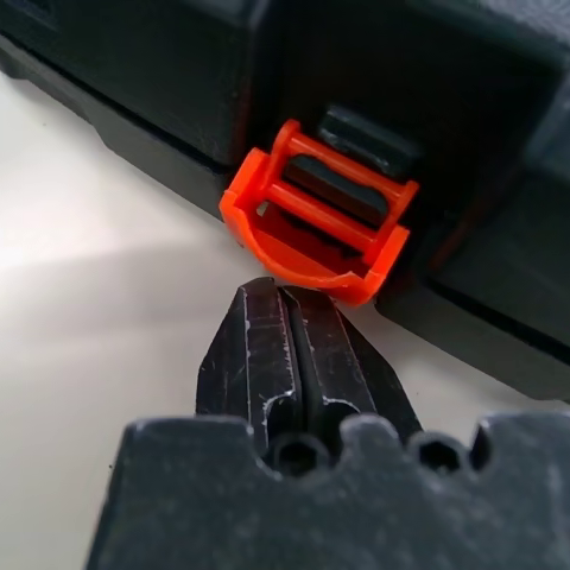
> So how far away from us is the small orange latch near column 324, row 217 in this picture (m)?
About 0.074 metres.
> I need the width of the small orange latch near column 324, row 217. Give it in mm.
About 28 millimetres.
